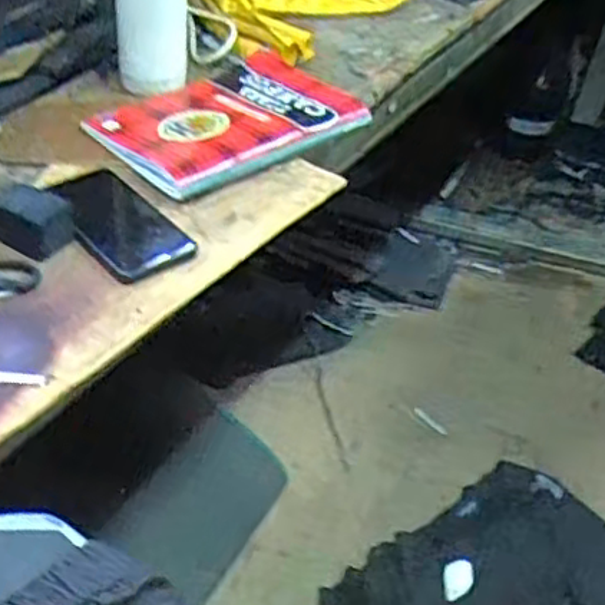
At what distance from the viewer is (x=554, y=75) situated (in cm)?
211.8

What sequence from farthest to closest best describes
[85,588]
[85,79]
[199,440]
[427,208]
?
[427,208]
[199,440]
[85,79]
[85,588]

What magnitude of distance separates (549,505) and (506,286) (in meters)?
0.884

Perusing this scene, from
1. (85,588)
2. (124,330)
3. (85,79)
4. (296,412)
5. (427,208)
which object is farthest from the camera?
(427,208)

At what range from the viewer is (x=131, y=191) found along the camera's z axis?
0.783 metres

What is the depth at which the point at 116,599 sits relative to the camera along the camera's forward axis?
1.460 feet

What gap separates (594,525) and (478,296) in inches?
33.25

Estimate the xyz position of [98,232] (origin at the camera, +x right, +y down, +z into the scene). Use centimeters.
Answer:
(-17.6, -6.0, 72.0)

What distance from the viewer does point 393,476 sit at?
1533 mm

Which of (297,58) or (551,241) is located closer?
(297,58)

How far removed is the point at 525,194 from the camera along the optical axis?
2.154m

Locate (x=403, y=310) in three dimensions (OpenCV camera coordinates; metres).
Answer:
(0.213, 0.019, 1.838)

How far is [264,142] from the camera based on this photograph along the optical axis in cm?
83.5

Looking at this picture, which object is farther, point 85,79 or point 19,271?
point 85,79

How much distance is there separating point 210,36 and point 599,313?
3.849 ft

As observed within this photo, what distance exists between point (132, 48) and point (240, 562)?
2.822 feet

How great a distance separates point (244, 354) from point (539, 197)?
0.935 m

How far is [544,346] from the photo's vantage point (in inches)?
72.64

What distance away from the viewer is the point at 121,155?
0.823 meters

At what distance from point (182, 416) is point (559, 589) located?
0.681 metres

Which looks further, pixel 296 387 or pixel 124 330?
pixel 296 387

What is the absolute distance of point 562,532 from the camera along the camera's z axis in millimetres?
1121

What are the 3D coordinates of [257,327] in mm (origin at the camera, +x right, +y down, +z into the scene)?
(-91, 51, 1677)
